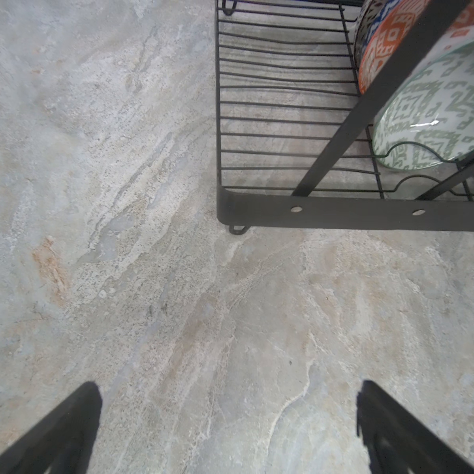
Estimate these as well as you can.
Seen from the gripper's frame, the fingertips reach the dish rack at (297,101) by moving 0.075 m right, 0.085 m up and 0.267 m forward.
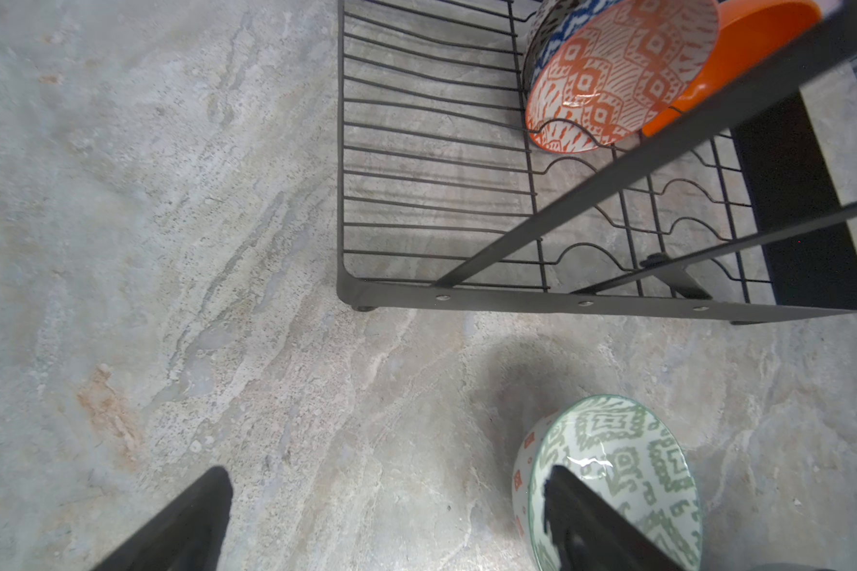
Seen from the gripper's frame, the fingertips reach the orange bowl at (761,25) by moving 0.292 m right, 0.150 m up and 0.255 m forward.
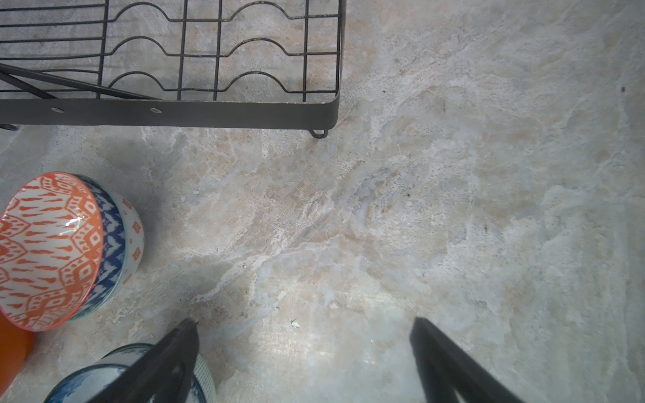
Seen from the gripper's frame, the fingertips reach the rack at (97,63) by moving 0.251 m left, 0.106 m up and 0.241 m forward.
